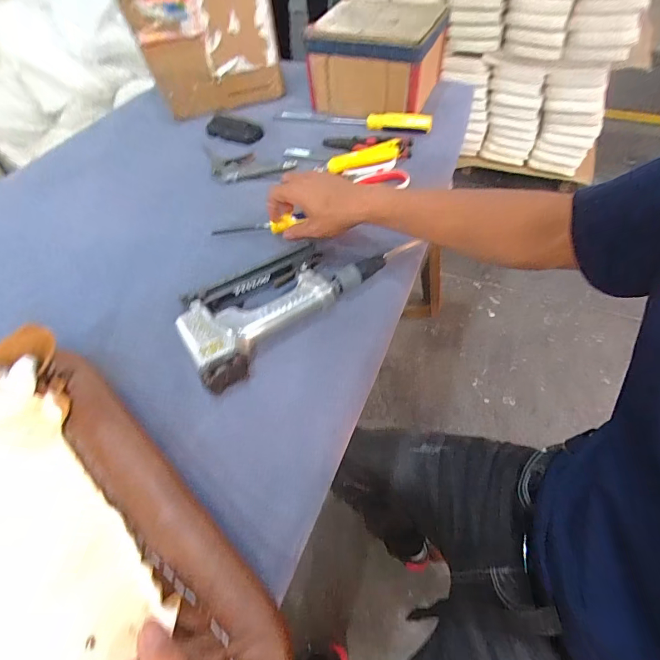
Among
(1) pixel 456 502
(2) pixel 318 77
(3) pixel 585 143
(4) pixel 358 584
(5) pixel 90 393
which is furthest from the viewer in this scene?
(3) pixel 585 143

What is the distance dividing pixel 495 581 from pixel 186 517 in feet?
1.131

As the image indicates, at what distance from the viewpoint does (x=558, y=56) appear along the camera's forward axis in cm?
118.7

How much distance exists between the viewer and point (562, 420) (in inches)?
41.43

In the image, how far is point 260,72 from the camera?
2.330ft

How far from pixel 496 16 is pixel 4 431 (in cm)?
158.3

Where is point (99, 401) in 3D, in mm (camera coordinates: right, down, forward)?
(-220, 69, 363)

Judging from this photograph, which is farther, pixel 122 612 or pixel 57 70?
pixel 57 70

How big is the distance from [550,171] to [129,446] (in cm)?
183.7

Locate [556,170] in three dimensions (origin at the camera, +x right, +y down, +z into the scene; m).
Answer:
(0.976, -0.686, 1.525)

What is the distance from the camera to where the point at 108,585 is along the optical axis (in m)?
0.264

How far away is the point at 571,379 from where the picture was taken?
3.731ft

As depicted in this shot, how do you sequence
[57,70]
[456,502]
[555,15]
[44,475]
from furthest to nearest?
[57,70], [555,15], [456,502], [44,475]

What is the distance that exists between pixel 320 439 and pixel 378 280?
21.0 centimetres

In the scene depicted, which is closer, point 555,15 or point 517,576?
point 517,576

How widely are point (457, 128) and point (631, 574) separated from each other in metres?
0.701

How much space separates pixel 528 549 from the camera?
1.341 ft

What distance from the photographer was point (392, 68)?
0.608 metres

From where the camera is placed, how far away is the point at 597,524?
13.47 inches

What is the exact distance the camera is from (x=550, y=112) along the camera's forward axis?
1394 mm

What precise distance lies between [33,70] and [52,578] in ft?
5.088

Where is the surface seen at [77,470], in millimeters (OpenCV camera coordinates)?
(-206, 115, 311)

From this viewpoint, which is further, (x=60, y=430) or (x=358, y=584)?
(x=358, y=584)
